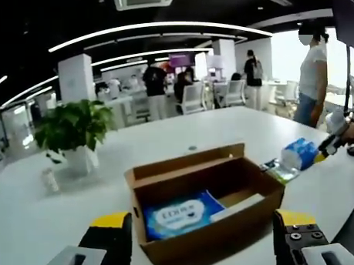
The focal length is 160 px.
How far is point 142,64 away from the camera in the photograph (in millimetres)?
6564

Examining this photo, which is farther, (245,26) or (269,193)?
(245,26)

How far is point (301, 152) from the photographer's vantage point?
412 millimetres

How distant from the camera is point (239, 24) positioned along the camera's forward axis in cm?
459.2

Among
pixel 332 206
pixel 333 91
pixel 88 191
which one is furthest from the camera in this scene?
pixel 333 91

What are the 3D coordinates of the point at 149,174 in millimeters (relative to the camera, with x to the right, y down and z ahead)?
(-86, 128, 492)

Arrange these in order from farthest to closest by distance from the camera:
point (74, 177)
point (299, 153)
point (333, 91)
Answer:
point (333, 91)
point (74, 177)
point (299, 153)

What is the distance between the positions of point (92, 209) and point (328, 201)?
65.6 centimetres

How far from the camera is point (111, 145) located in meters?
0.874

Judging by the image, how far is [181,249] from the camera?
0.224 m

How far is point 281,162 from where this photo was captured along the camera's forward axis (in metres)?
0.472

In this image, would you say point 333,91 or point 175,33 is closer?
point 333,91

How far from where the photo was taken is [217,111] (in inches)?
49.07

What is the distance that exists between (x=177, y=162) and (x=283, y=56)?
5969 millimetres

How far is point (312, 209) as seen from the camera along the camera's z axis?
0.838 ft

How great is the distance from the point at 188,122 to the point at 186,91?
179.9 cm

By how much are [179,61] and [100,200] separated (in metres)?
3.400

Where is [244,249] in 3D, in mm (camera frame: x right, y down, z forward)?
(119, 223, 230)

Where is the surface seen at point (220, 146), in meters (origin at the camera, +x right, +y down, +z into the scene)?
(0.185, 0.057, 0.671)

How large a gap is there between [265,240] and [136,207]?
267 mm

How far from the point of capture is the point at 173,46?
6.654m

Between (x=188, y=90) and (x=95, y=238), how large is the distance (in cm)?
282.8

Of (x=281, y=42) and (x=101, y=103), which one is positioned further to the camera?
(x=281, y=42)
